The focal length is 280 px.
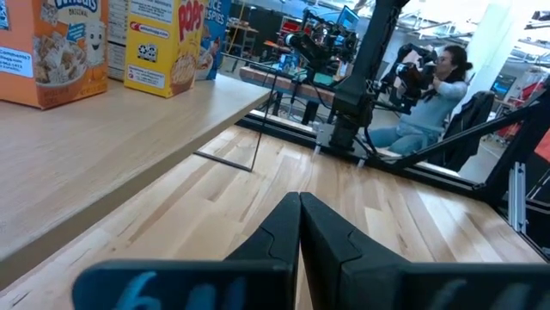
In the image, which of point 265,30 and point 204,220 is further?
point 265,30

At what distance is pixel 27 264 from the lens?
0.09 meters

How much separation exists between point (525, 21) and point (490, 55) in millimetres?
517

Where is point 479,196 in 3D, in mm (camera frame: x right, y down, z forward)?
(472, 91, 643)

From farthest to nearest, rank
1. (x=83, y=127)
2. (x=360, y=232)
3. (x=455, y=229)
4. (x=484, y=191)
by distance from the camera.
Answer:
(x=484, y=191), (x=455, y=229), (x=83, y=127), (x=360, y=232)

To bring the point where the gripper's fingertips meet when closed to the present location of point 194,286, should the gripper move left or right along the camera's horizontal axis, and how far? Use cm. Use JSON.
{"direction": "left", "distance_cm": 2.1}

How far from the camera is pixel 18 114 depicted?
0.16 m

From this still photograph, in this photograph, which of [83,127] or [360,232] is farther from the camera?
[83,127]

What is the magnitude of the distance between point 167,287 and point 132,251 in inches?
11.24

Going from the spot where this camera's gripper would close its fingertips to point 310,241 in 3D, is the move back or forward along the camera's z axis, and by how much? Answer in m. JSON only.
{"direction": "back", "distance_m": 0.025}

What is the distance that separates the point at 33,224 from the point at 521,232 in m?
0.73

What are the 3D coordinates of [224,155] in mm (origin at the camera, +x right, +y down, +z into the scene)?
(-98, -5, 526)

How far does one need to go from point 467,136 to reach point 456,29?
4493 mm

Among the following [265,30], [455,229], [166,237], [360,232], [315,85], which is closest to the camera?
[360,232]

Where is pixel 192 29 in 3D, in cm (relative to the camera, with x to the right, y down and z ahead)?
(-8.5, -12.7, 27.6)

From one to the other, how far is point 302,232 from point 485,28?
16.978ft

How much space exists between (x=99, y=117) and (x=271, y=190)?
11.75 inches

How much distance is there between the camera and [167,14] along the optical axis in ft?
0.76

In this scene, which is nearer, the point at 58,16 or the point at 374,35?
the point at 58,16

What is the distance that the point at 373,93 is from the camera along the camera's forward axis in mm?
611

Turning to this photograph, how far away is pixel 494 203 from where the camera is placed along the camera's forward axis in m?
0.63

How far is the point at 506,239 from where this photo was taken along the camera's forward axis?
0.50 meters

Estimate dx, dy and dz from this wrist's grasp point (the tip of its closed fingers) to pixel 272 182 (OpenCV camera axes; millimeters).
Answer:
(-17, 24, 366)

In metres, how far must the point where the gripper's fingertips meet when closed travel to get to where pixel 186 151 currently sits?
0.11

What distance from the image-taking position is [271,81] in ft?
5.62

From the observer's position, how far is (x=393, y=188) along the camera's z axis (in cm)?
58.6

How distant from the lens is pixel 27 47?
6.45 inches
